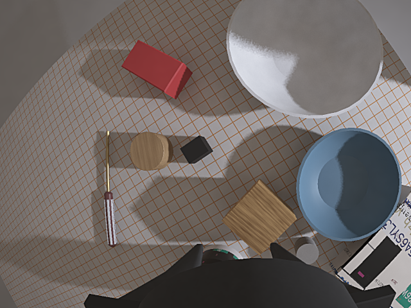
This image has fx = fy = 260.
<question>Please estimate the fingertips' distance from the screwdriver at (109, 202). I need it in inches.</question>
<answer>9.5 in</answer>
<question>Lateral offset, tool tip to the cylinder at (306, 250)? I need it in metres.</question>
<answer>right 0.080 m</answer>
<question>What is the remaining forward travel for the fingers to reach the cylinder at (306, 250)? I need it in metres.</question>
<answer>0.112 m</answer>
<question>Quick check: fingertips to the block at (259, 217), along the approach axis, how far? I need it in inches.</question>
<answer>4.2 in</answer>
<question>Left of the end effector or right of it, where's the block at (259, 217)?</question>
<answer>right</answer>
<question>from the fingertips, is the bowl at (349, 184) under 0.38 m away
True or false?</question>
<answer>true</answer>
